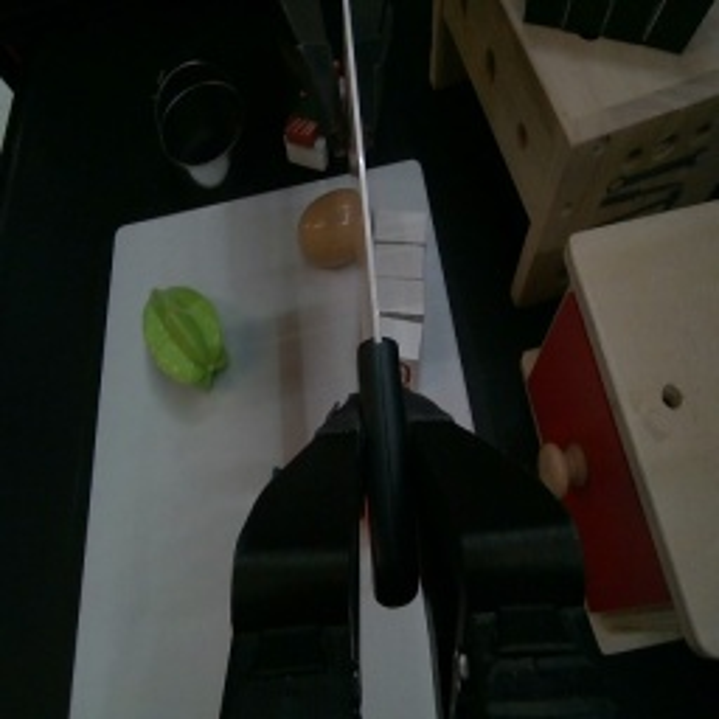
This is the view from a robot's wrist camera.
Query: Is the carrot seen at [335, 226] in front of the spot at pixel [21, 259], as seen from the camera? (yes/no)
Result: yes
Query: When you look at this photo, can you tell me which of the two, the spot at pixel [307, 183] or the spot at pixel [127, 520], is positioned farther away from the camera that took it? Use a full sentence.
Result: As for the spot at pixel [307, 183] and the spot at pixel [127, 520], the farther away is the spot at pixel [307, 183].
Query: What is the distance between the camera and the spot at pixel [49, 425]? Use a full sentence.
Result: The depth at the spot at pixel [49, 425] is 315 millimetres.
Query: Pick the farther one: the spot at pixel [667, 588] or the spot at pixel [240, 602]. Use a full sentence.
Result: Out of the spot at pixel [667, 588] and the spot at pixel [240, 602], the one further from the camera is the spot at pixel [667, 588].
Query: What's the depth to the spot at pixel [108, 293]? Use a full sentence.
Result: The spot at pixel [108, 293] sits 355 millimetres from the camera.
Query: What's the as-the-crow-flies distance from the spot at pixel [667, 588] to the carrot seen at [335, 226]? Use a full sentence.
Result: As the crow flies, the spot at pixel [667, 588] to the carrot seen at [335, 226] is 239 millimetres.
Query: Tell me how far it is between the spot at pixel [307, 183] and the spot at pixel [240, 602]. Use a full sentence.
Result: Measured point to point, the spot at pixel [307, 183] and the spot at pixel [240, 602] are 336 millimetres apart.
